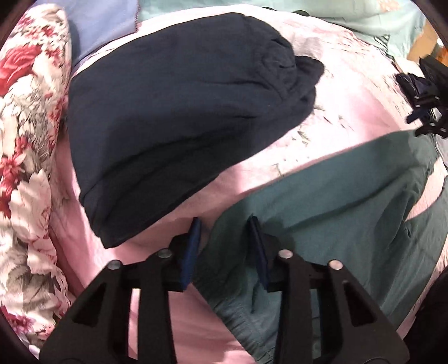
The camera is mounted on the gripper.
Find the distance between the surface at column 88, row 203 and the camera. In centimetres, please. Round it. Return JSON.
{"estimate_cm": 8}
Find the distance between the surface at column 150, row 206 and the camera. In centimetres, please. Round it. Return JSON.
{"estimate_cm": 8}
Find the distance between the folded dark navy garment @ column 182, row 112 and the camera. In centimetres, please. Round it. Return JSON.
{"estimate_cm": 9}
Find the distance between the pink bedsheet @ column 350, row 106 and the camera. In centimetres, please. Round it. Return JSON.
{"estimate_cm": 18}
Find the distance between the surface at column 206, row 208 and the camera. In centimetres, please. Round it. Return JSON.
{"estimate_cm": 13}
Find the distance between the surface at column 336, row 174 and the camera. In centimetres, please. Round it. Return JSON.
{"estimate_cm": 14}
